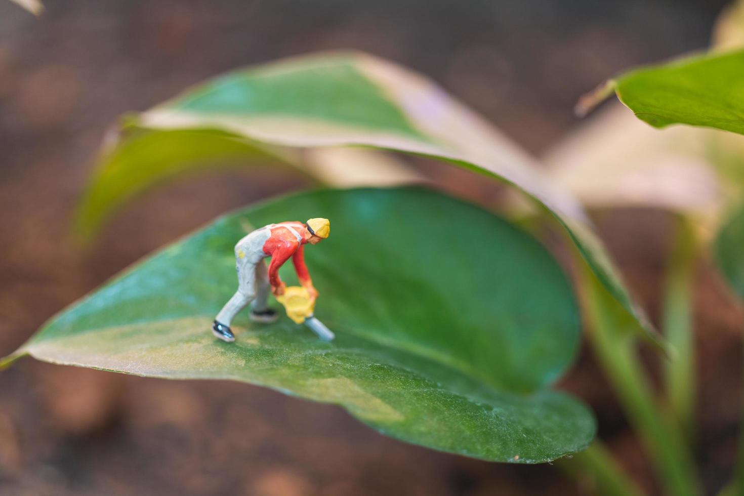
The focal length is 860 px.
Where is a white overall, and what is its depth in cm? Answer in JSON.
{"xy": [251, 274], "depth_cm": 8.3}
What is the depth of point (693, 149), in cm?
16.4
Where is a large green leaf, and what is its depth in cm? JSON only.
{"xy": [353, 120], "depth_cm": 11.2}
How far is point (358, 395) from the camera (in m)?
0.07
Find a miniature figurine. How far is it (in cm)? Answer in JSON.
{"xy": [264, 278], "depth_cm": 8.5}
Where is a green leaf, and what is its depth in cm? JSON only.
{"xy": [386, 308], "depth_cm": 9.7}
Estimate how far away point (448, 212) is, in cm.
10.9
